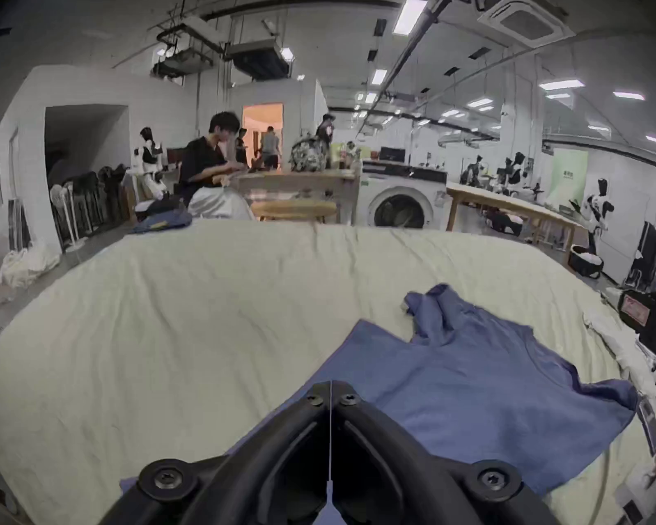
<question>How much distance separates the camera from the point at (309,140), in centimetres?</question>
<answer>Depth: 155.4 centimetres.</answer>
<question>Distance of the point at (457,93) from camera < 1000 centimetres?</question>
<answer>yep</answer>
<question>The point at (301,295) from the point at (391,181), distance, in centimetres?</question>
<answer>Somewhere around 118.2 centimetres.</answer>
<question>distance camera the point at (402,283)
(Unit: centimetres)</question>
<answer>I'd estimate 53.1 centimetres.</answer>
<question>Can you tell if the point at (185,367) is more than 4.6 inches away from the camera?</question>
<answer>yep</answer>
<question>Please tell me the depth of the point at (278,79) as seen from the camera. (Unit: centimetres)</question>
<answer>Close to 495.9 centimetres.</answer>
